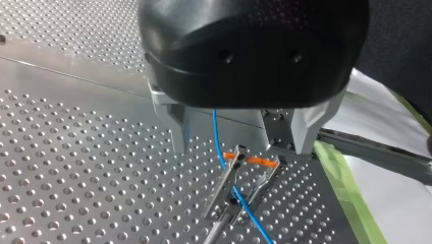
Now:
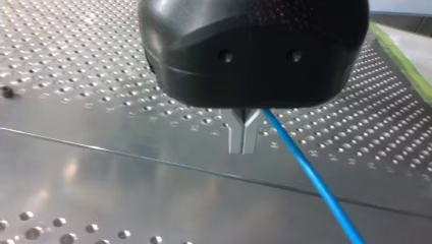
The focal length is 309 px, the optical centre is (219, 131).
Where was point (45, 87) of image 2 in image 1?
[24, 39]
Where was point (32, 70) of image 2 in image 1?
[14, 27]
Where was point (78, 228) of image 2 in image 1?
[53, 103]
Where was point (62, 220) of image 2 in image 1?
[44, 100]
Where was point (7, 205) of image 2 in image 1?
[15, 91]
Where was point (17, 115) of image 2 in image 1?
[10, 51]
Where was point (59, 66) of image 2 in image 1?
[31, 27]
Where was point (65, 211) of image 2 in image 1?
[45, 97]
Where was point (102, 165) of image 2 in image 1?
[63, 80]
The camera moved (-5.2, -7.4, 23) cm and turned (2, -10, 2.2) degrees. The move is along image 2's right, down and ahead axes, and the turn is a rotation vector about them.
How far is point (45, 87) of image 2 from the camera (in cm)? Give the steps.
Match in image 1: (24, 39)
Lens distortion: small
Without the rotation = (24, 39) rotated by (-2, 10, -2.2) degrees = (91, 64)
Disparity in x = 91 - 45 = 46 px
Pixels from centre = 91 - 219 = -128 px
Depth = (focal length · move right - pixels from centre · move ahead) / disparity = (309 · (-5.2) - (-128) · 23) / 46 = (-1606.8 - (-2944)) / 46 = 1337.2 / 46 = 29.1 cm
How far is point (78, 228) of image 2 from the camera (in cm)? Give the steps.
Match in image 1: (53, 103)
Lens distortion: small
Without the rotation = (53, 103) rotated by (-2, 10, -2.2) degrees = (117, 120)
Disparity in y = 120 - 228 = -108 px
Pixels from centre = 120 - 131 = -11 px
Depth = (focal length · move down - pixels from centre · move ahead) / disparity = (309 · (-7.4) - (-11) · 23) / (-108) = (-2286.6 - (-253)) / (-108) = -2033.6 / (-108) = 18.8 cm
